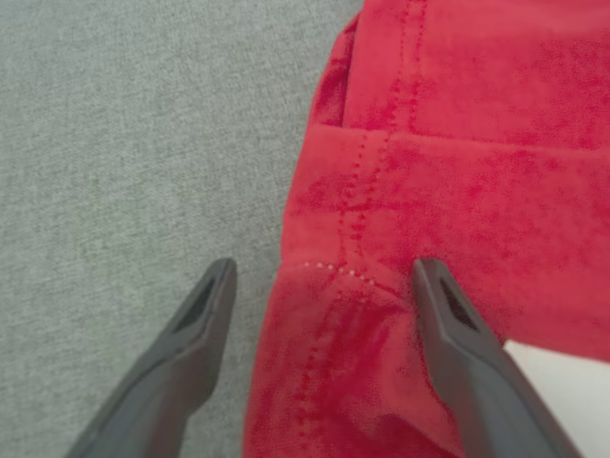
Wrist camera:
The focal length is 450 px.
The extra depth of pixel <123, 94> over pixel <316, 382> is 5.1 centimeters.
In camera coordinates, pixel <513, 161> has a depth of 9.7 centimeters.
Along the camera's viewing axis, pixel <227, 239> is 10.9 centimeters out.
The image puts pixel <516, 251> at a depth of 9.0 centimeters.
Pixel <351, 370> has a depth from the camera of 8.6 centimeters.
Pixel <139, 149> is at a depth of 12.6 centimeters.
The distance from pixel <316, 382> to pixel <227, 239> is 4.1 centimeters.
